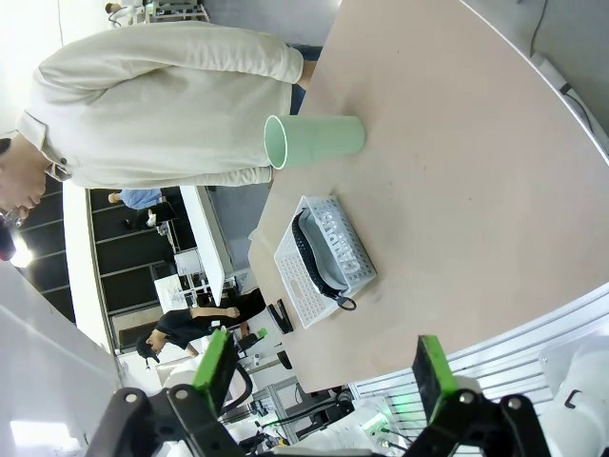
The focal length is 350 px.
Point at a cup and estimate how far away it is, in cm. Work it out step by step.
Position in the image: (318, 142)
Endpoints: (314, 116), (314, 161)
Apparent size = 161 − 116 = 45 px
True size ≈ 6.8 cm
Depth = focal length × true size ÷ apparent size = 350 × 6.8 ÷ 45 = 52.9 cm
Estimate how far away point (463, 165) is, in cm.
40.2
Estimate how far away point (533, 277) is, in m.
0.348
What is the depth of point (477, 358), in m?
0.531
